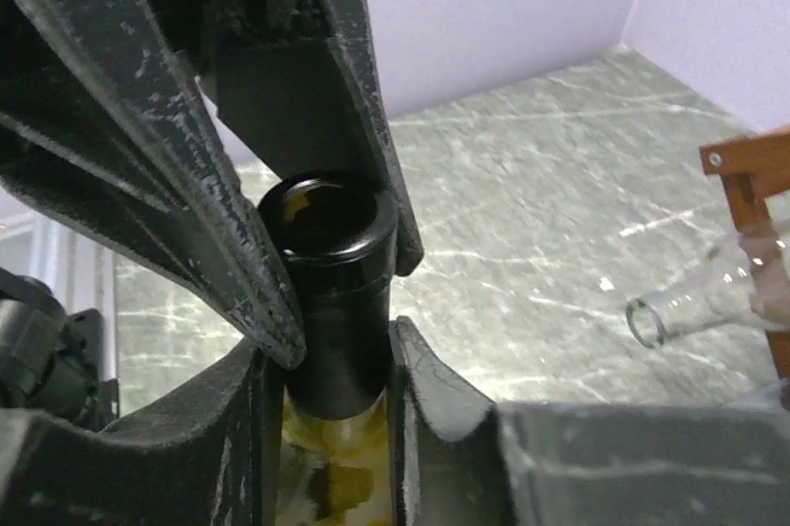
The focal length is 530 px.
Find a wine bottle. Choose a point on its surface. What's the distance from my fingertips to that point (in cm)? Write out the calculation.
Where the fingertips would meet: pixel (341, 329), depth ≈ 14.9 cm
Wine bottle: pixel (776, 280), depth ≈ 27.0 cm
Ahead = object depth - fingertip depth = 27.0 - 14.9 = 12.1 cm
Right of the fingertips ≈ 22.2 cm
Down from the fingertips ≈ -1.0 cm
Total distance = √(ahead² + right² + down²) = √(12.1² + 22.2² + (-1.0)²) = 25.3 cm
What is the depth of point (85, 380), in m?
0.424
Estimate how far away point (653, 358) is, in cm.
41.4
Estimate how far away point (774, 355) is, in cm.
34.4
